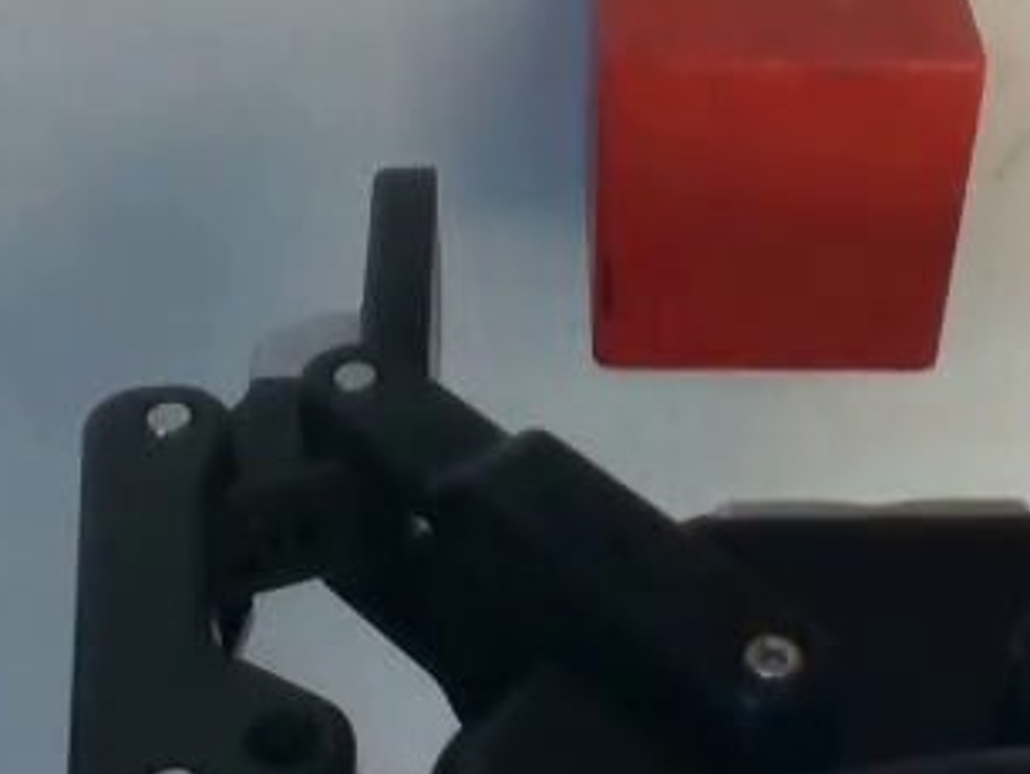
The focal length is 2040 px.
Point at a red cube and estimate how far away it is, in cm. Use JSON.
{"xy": [789, 38], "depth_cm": 26.5}
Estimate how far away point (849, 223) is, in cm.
27.7
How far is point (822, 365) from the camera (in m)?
0.294
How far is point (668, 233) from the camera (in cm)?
27.8
